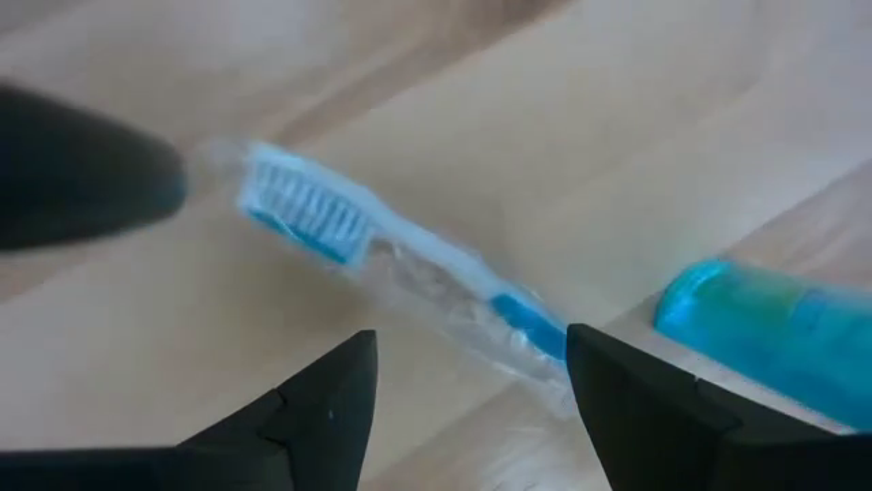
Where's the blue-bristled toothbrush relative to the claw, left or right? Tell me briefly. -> The blue-bristled toothbrush? left.
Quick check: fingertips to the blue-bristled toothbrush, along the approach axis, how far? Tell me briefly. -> The blue-bristled toothbrush: 0.6cm.
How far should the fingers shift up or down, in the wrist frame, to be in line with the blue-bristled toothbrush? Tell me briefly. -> That's 3.1cm up, gripper frame.
